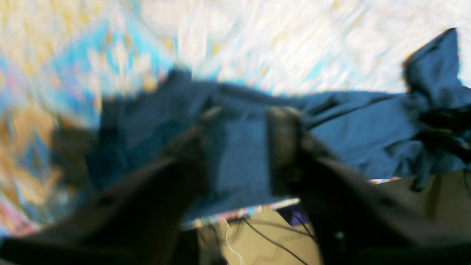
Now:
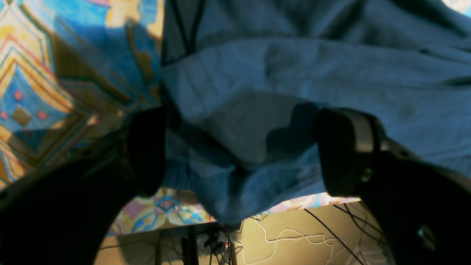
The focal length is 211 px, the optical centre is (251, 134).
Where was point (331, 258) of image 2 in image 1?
out of view
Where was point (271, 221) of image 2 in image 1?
out of view
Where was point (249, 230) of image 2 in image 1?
out of view
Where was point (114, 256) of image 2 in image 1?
out of view
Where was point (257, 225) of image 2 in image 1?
out of view
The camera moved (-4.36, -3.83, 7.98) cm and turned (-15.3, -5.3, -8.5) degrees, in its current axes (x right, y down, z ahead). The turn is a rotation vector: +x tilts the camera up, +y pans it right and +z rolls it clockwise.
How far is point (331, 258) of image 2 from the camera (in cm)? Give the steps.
Same point in image 1: out of view, so can't triangulate
Depth ~ 155.0 cm
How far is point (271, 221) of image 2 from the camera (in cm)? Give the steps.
Same point in image 1: out of view, so can't triangulate
Depth ~ 127.7 cm
